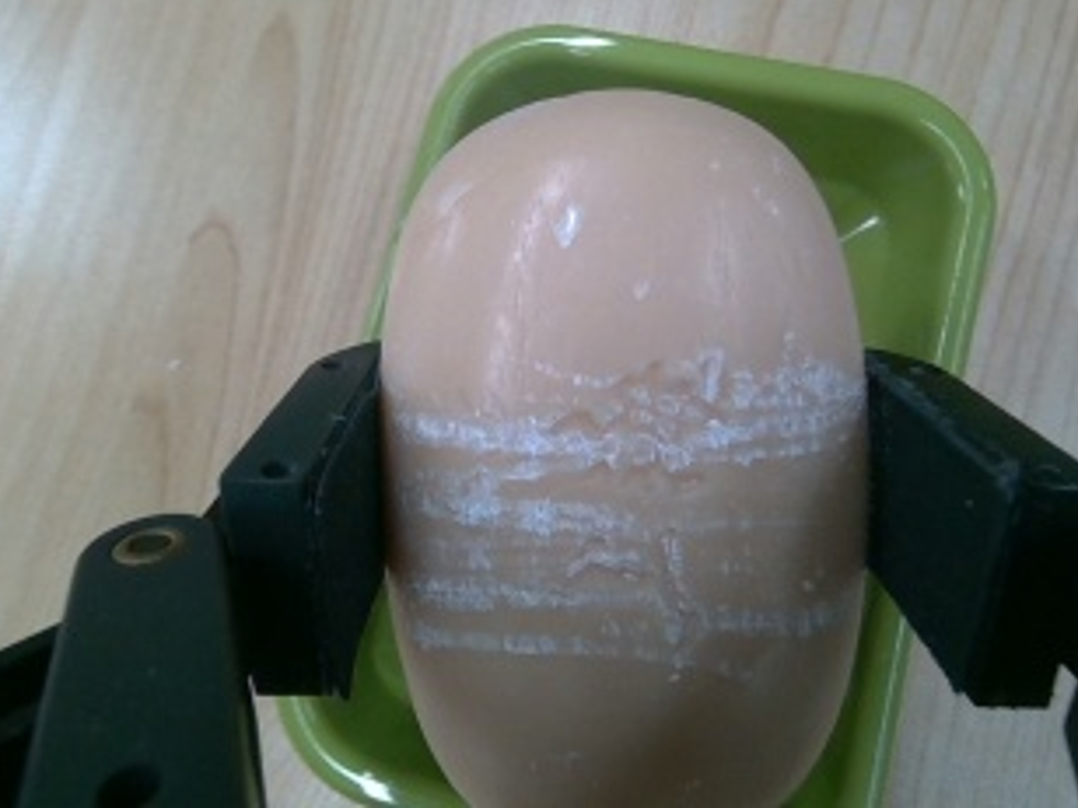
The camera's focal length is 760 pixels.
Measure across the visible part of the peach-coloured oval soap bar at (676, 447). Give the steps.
Real span ~ 5.0 cm
Endpoints: (385, 456), (864, 442)
Span in the image = sqrt((864 - 385)**2 + (456 - 442)**2) = 479 px
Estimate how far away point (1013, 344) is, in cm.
14.4
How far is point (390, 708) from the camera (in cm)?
12.1
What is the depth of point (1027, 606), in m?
0.067
